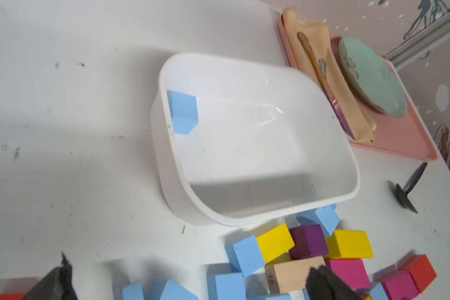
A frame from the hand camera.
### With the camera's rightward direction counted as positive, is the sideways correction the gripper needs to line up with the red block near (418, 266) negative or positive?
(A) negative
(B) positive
(B) positive

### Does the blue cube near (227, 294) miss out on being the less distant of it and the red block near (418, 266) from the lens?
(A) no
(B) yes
(A) no

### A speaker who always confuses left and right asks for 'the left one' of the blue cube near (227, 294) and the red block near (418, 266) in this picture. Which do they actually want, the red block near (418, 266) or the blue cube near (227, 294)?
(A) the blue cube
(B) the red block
(B) the red block

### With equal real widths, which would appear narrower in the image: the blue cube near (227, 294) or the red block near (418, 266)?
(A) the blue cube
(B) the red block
(B) the red block

